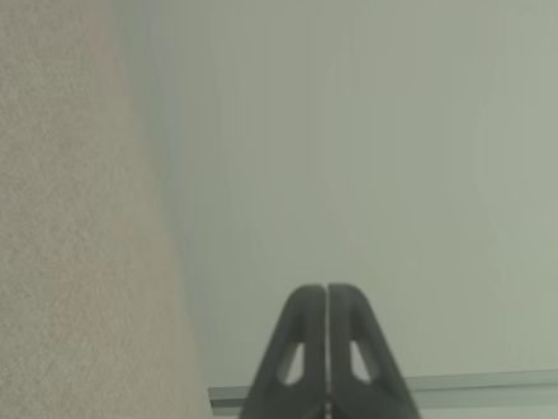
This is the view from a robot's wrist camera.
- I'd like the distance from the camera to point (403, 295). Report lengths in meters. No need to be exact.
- 0.83 m
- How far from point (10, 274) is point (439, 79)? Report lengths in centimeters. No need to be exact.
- 57 cm
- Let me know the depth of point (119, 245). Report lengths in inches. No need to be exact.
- 14 in
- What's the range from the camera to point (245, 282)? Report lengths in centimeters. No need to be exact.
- 84 cm
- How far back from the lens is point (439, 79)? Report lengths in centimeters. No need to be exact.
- 71 cm
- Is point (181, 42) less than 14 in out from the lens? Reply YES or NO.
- NO
